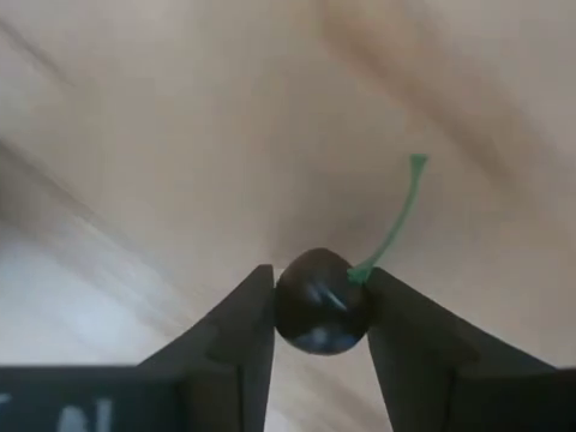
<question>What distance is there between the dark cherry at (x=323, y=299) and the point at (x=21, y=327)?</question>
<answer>0.104 m</answer>
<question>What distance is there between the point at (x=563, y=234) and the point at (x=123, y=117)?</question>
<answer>0.120 m</answer>
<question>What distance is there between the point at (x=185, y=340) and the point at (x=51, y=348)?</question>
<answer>0.096 m</answer>
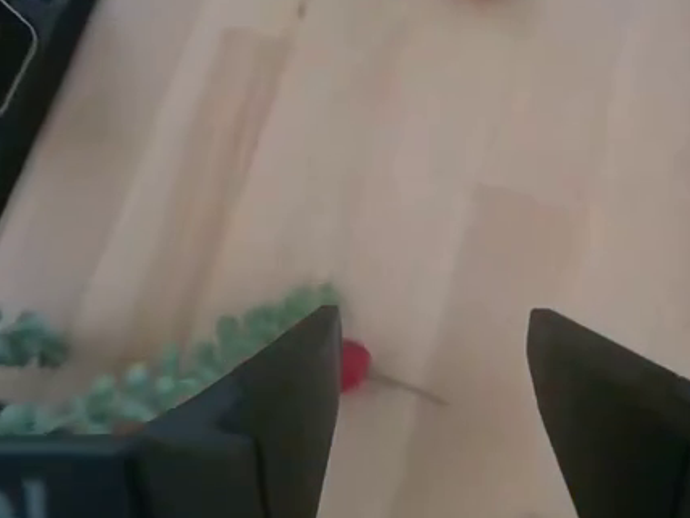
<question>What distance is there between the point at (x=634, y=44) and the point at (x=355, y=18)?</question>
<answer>0.126 m</answer>
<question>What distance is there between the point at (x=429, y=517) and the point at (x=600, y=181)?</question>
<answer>0.149 m</answer>
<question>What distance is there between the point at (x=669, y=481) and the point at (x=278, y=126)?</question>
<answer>0.198 m</answer>
